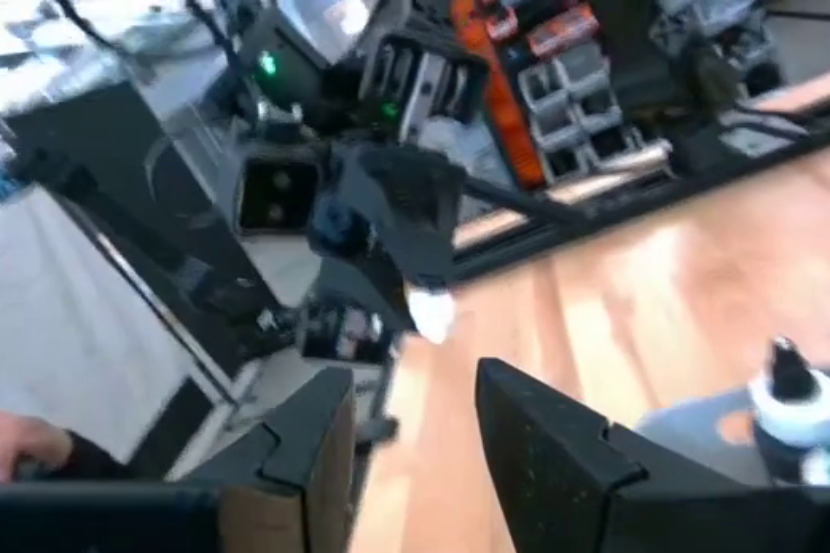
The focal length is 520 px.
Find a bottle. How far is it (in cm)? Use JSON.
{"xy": [798, 399], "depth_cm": 19.4}
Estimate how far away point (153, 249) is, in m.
0.696
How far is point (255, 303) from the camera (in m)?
0.742
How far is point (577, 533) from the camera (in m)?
0.066
